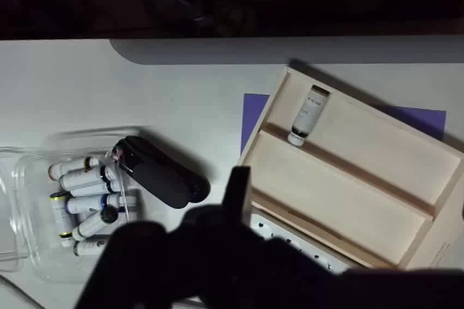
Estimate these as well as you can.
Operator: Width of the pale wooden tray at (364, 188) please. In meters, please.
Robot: I'd say 0.183 meters.
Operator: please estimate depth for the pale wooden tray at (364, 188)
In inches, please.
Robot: The camera is 20.3 inches from the pale wooden tray at (364, 188).
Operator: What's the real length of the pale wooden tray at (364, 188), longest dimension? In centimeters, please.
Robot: 28.5 centimeters or so.
